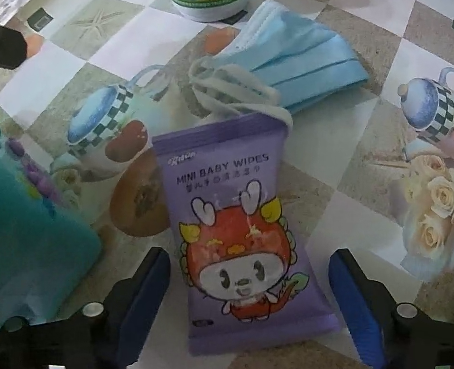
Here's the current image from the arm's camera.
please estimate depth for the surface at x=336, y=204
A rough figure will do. 13cm.
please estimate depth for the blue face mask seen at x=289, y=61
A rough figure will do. 14cm.
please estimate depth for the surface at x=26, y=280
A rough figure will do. 9cm.
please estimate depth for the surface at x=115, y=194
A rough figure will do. 15cm.
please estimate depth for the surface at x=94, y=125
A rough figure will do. 16cm.
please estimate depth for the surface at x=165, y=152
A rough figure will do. 12cm.
